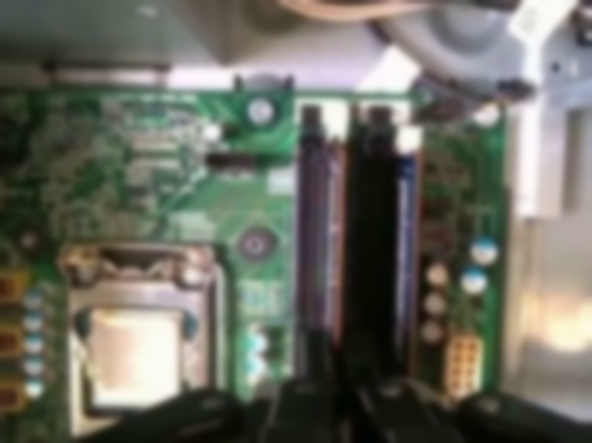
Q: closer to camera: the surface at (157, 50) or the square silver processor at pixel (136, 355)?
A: the surface at (157, 50)
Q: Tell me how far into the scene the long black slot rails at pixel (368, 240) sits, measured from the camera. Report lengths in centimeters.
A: 16.4 cm
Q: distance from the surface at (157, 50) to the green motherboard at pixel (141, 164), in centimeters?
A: 4.0 cm
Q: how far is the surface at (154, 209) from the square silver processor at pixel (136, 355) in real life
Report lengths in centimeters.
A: 4.8 cm
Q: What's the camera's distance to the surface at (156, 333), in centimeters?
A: 18.8 cm
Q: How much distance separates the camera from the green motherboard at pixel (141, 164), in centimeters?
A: 18.6 cm
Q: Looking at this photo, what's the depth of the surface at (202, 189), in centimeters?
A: 18.7 cm
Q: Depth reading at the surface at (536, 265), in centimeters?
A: 20.6 cm
